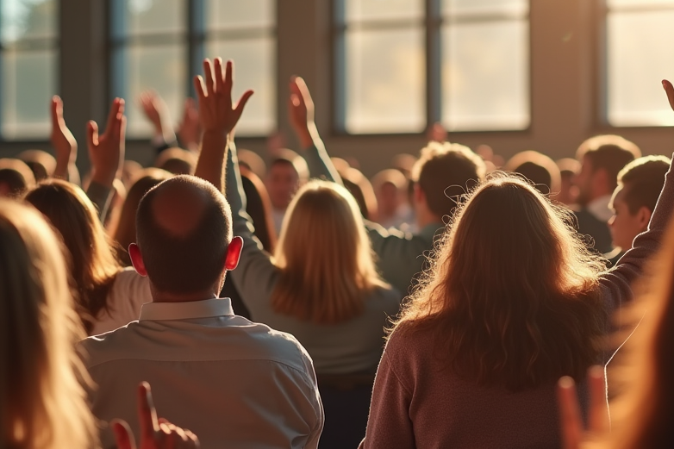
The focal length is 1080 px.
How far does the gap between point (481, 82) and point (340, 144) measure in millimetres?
1812

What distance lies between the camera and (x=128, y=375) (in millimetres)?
2062

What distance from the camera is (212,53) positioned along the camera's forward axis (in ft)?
44.2

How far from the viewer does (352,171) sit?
6.80 metres

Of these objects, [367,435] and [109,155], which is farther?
[109,155]

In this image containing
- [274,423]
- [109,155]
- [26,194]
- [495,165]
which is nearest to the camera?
[274,423]

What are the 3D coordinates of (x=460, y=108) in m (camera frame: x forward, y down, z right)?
(12.20, -1.32, 1.40)

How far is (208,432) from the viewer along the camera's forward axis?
6.79 ft

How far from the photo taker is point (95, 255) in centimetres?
297

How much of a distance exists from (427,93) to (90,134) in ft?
28.9

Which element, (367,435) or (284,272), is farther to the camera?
(284,272)

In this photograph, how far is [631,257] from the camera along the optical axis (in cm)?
239

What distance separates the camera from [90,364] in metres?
2.06

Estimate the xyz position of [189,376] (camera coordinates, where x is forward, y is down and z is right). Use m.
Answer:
(2.07, 0.29, -0.28)

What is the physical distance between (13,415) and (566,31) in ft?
35.3

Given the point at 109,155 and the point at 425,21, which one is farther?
the point at 425,21

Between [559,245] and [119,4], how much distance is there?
1248cm

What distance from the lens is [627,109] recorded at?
1140 cm

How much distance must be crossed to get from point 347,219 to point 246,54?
393 inches

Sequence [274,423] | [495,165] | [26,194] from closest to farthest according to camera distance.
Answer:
[274,423]
[26,194]
[495,165]

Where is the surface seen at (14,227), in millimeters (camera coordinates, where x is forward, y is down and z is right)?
(1249, 4, -373)

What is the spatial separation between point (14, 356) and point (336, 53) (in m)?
11.7

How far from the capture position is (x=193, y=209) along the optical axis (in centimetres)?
220
